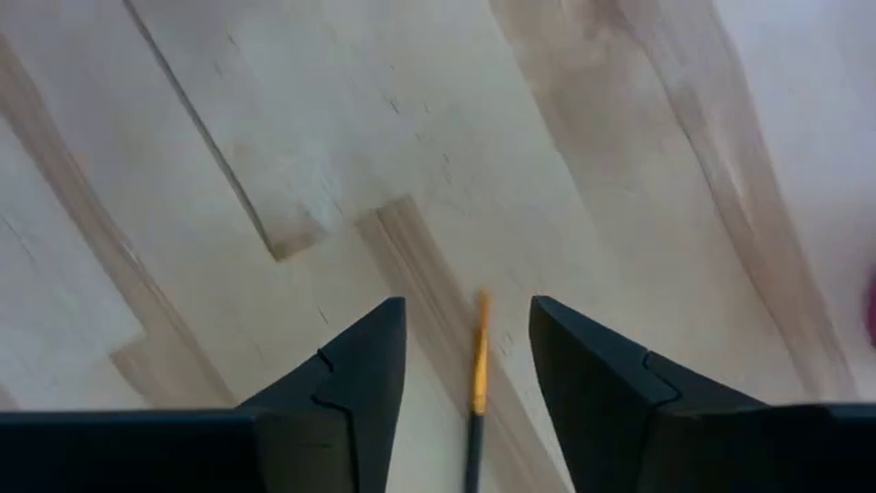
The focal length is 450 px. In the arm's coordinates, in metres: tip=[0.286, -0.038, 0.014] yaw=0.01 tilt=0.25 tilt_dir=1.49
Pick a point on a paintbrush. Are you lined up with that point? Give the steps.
Paintbrush: pixel (478, 373)
Where the gripper would land: (469, 295)
Gap right in the picture ~ 0.003 m
Gap up in the picture ~ -0.024 m
Picture right, in the arm's axes = (cos(yaw), sin(yaw)) = (cos(0.01), sin(0.01)) = (1.000, 0.010)
Picture up, in the arm's axes = (-sin(yaw), cos(yaw)) = (-0.010, 1.000)
Move = gap right * picture right + gap up * picture up = 0.003 * (1.000, 0.010) + (-0.024) * (-0.010, 1.000) = (0.003, -0.024) m
New position = tip + move = (0.286, -0.038) + (0.003, -0.024) = (0.289, -0.062) m
Distance to move = sqrt(0.003**2 + (-0.024)**2) = 0.024 m
Lined up (within 0.02 m)? 0.024 >= 0.02, so no
